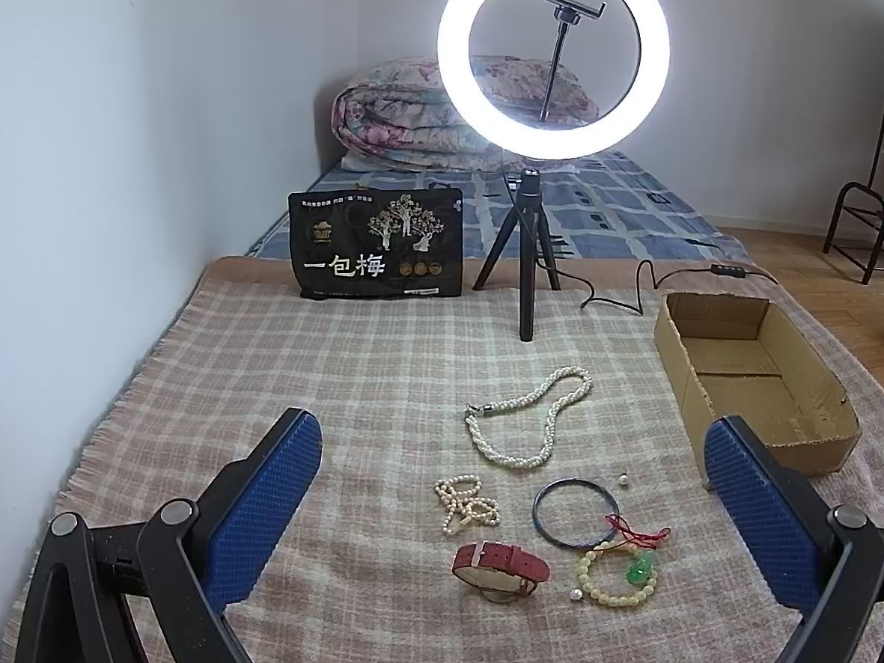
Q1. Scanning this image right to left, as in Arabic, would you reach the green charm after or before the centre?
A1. Before.

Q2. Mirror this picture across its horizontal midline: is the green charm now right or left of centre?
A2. Right.

